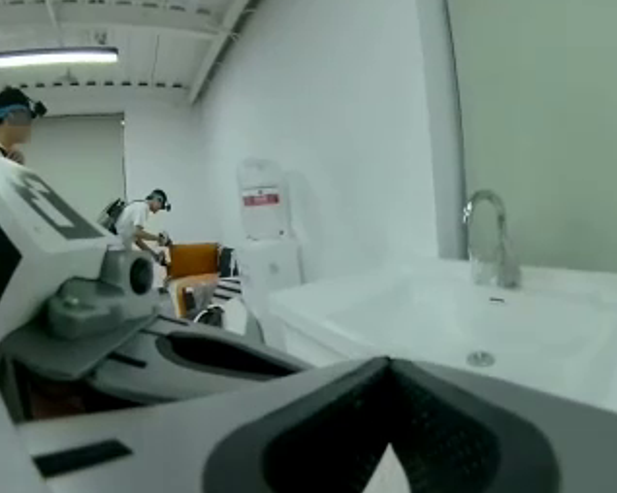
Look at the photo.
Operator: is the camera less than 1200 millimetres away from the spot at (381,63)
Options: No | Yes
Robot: Yes
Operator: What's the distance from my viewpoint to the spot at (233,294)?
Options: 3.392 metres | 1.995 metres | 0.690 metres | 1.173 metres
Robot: 1.995 metres
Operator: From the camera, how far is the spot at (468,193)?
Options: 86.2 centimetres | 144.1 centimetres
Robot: 86.2 centimetres
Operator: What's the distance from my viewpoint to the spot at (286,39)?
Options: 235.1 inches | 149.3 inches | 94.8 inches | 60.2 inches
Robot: 60.2 inches
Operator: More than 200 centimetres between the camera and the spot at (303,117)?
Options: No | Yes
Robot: No
